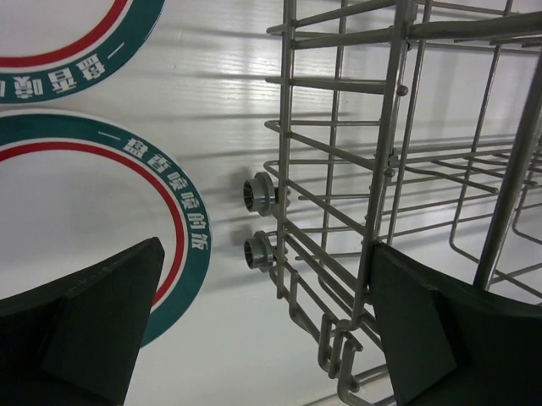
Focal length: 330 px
**Question:** The spot at pixel x=431, y=143 — depth?
**Answer:** 0.344 m.

**Question:** Give an estimate of the distance between the spot at pixel x=221, y=40 and the spot at pixel x=431, y=143.
**Answer:** 0.236 m.

**Question:** Give me the depth of the spot at pixel x=206, y=117.
**Answer:** 0.247 m.

**Question:** What is the depth value of the spot at pixel x=135, y=324?
**Answer:** 0.119 m.

**Question:** Which of these two is further from the camera: the spot at pixel x=79, y=128, the spot at pixel x=170, y=284?
**Answer:** The spot at pixel x=170, y=284.

